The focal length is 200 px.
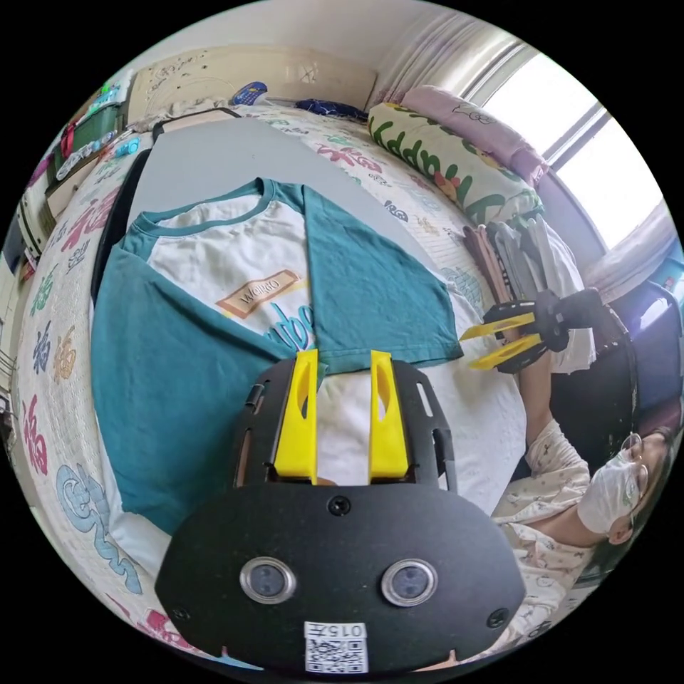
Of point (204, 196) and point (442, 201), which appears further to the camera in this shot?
point (442, 201)

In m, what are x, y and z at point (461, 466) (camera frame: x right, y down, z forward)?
(0.228, 0.235, 0.321)

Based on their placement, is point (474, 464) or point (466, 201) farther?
point (466, 201)

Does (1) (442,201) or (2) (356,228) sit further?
(1) (442,201)

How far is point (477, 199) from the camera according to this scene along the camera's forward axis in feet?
3.474

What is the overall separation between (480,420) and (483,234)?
98.6 centimetres

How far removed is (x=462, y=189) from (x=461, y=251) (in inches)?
35.88

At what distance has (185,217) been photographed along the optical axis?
1.090ft

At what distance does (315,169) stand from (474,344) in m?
0.855

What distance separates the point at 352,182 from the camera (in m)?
0.656

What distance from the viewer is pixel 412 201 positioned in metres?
0.824

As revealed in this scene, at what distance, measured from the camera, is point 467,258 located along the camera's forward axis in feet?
2.544

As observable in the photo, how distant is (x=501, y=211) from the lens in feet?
3.130

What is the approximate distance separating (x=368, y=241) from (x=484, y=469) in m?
0.638

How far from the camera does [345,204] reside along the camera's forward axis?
557 mm

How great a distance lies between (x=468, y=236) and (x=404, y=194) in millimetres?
422

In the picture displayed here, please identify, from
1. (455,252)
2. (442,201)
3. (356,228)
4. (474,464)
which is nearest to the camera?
(474,464)

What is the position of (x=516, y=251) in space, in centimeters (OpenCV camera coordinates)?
(84.8, -47.6, 72.1)

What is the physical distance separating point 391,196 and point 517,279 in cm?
72.1

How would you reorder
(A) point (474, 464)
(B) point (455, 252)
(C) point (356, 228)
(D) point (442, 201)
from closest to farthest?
(A) point (474, 464) < (C) point (356, 228) < (B) point (455, 252) < (D) point (442, 201)

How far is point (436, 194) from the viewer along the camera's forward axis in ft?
3.618

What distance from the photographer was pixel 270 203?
44.6 centimetres

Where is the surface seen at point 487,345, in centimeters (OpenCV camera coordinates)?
(40.7, -0.4, 49.7)
